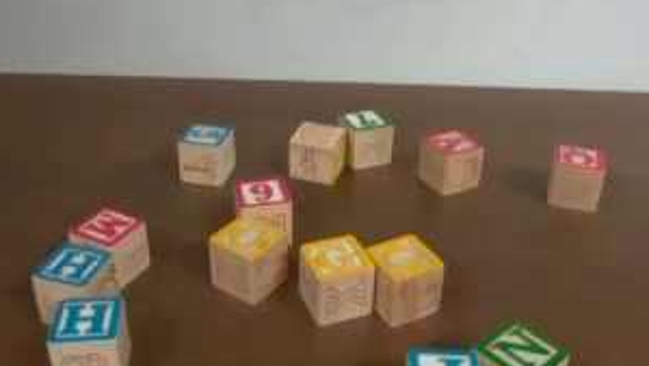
**Question:** Quick one: pixel x=600, y=211 nearer the lens than pixel x=448, y=115?
Options: Yes | No
**Answer:** Yes

**Question:** Is the distance from the camera to pixel x=518, y=317 smaller than the distance from the camera to pixel x=498, y=96?
Options: Yes | No
**Answer:** Yes

**Question:** How much distance lies between pixel x=448, y=115 and pixel x=606, y=3, point to point?
Options: 30.0 centimeters | 8.6 centimeters | 16.1 centimeters | 56.0 centimeters
**Answer:** 16.1 centimeters

**Question:** Given 100 centimeters, is pixel x=606, y=3 nearer the camera than that?
Options: No | Yes
**Answer:** Yes

